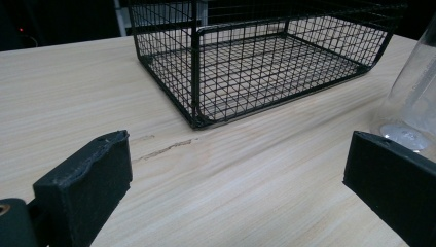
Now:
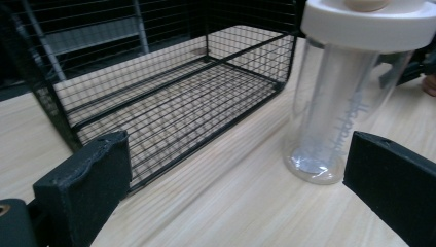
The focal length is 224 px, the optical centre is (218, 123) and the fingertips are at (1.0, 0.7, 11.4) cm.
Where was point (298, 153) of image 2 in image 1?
[388, 129]
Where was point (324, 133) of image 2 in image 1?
out of view
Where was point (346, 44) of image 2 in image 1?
out of view
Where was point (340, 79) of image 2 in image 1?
out of view
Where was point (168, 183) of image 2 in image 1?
[248, 126]
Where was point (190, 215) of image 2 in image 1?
[271, 156]
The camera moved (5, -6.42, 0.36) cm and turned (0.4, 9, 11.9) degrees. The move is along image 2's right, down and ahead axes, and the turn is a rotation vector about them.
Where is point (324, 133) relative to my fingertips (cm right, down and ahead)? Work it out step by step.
Same point in image 1: out of view, so can't triangulate
Estimated depth ≈ 19.6 cm
Right of the camera = (x - centre x) × depth / focal length = (324 - 218) × 19.6 / 224 = 9.3 cm
Down from the camera = (y - centre y) × depth / focal length = (133 - 123) × 19.6 / 224 = 0.9 cm
Offset = (right, down, depth) - fingertips = (9.3, 0.9, 19.6) - (1.0, 0.7, 11.4) = (8.3, 0.2, 8.2) cm
Between the fingers? no
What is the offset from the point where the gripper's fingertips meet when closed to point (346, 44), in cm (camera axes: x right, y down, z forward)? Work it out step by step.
Same point in image 1: out of view, so can't triangulate
Estimated depth ≈ 14.4 cm
Right of the camera = (x - centre x) × depth / focal length = (346 - 218) × 14.4 / 224 = 8.2 cm
Down from the camera = (y - centre y) × depth / focal length = (44 - 123) × 14.4 / 224 = -5.1 cm
Offset = (right, down, depth) - fingertips = (8.2, -5.1, 14.4) - (1.0, 0.7, 11.4) = (7.2, -5.8, 3.0) cm
Between the fingers? no
